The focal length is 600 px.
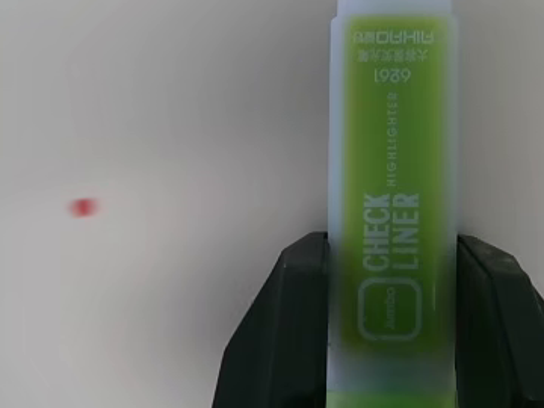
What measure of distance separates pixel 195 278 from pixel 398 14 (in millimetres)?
67

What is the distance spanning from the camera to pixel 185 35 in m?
0.13

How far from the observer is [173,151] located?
0.13 m

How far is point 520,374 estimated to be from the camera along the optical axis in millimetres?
77

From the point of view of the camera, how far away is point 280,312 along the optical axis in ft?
0.29

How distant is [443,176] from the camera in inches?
4.16

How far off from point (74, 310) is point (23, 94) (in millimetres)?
49

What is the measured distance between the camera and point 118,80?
136mm

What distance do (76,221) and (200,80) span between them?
0.04 meters

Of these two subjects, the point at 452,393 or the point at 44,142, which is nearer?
the point at 452,393

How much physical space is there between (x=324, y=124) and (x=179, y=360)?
5.8 cm

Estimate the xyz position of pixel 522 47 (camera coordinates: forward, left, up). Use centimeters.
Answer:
(11.8, -5.1, 3.2)

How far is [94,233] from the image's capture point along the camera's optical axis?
134mm

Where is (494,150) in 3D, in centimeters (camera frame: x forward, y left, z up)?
(11.8, -4.5, 1.1)

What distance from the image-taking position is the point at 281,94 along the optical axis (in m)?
0.13

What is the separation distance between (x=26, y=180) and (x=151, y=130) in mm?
30

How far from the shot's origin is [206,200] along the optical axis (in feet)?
0.42

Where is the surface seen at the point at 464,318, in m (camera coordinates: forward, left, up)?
(0.102, -0.034, -0.020)

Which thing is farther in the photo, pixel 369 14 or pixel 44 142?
pixel 44 142

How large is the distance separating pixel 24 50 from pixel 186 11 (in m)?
0.04

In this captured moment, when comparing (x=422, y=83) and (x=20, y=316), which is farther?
(x=20, y=316)
